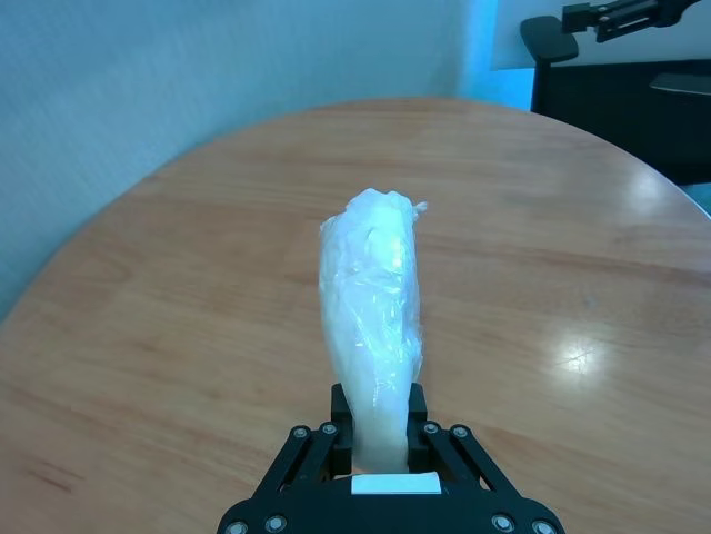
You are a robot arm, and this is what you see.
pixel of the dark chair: (550, 38)
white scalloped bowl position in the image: no white scalloped bowl visible
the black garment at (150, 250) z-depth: black garment not found
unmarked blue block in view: no
